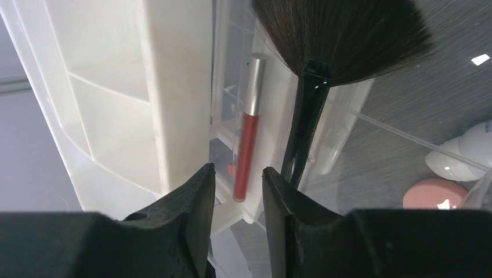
Distance-wise, which is closer to the fingertips: the white bottle at (470, 146) or the black brush handle at (313, 85)?
Answer:
the black brush handle
